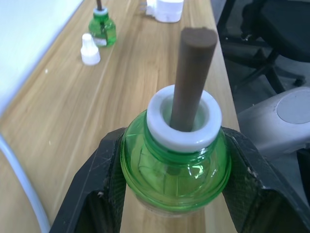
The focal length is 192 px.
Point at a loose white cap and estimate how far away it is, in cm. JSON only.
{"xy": [90, 48], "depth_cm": 24.1}
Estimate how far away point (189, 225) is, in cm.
14.9
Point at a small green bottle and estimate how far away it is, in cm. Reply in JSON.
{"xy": [174, 164], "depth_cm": 6.6}
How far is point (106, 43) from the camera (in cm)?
27.5
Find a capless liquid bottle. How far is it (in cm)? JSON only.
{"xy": [102, 27], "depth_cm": 25.5}
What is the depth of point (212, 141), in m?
0.07
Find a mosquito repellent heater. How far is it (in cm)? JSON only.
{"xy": [167, 10], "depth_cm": 32.4}
